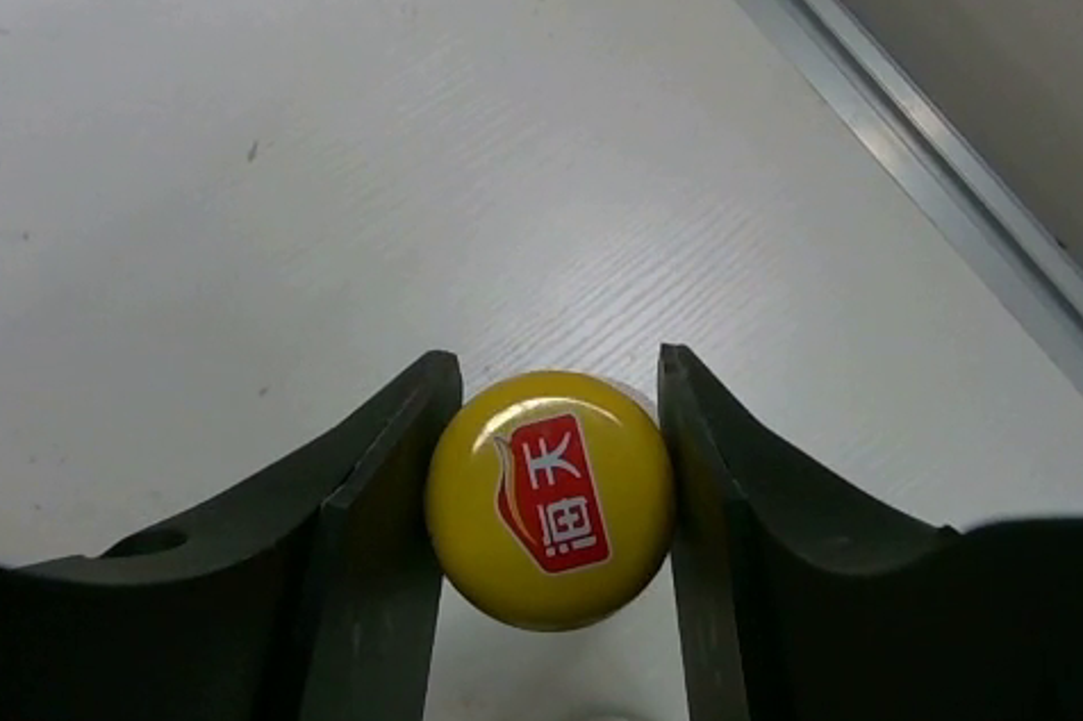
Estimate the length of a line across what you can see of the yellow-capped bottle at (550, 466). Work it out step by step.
Real size ~ 3.0 cm
Edge pixels: (550, 371), (550, 631)
Apparent size = 631 - 371 = 260 px
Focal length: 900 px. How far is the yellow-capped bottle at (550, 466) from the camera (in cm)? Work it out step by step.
Depth = focal length * real size / apparent size = 900 * 3.0 / 260 = 10.4 cm
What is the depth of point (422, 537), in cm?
10.8
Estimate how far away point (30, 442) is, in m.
0.301
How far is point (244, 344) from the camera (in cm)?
31.3
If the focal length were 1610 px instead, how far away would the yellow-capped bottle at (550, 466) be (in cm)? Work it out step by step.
Depth = focal length * real size / apparent size = 1610 * 3.0 / 260 = 18.6 cm
